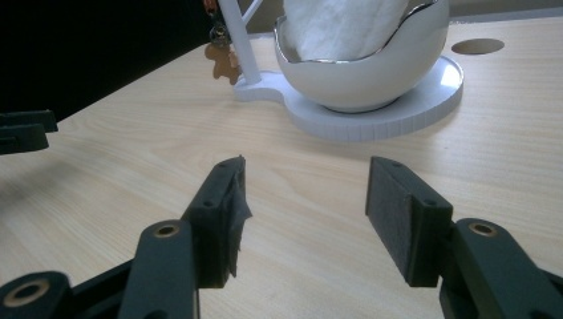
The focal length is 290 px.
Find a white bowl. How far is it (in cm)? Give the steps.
Location: (356, 85)
Endpoints: (280, 68), (440, 51)
Apparent size = √((440 - 280)² + (68 - 51)²) = 161 px
True size ≈ 11.9 cm
Distance = focal length × true size / apparent size = 290 × 11.9 / 161 = 21.4 cm
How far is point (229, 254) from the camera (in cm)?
8.1
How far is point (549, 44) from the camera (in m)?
0.288
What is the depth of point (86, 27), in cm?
73.0
